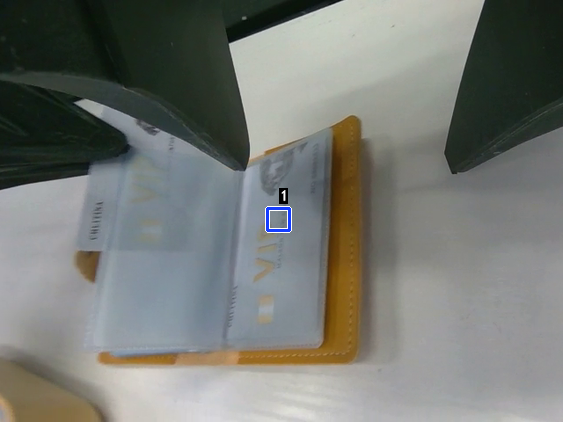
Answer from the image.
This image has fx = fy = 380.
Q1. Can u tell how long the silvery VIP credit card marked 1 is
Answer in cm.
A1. 9.4 cm

